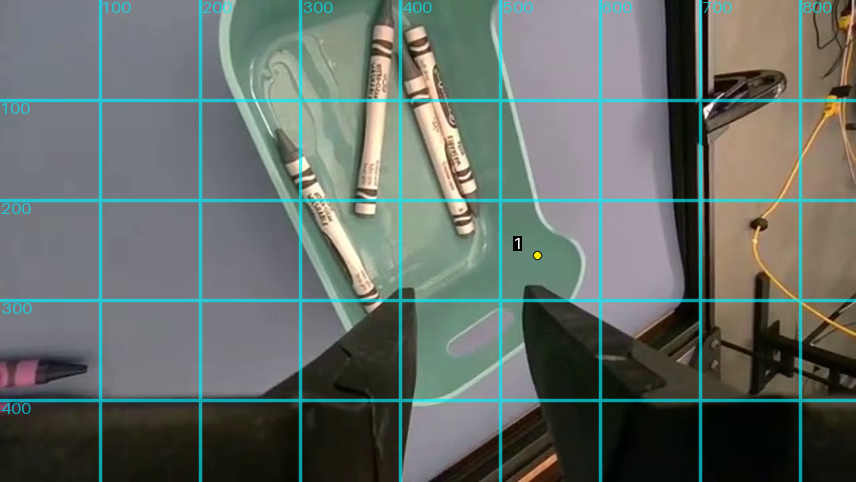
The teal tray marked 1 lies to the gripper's right.
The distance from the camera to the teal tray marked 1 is 8.2 inches.
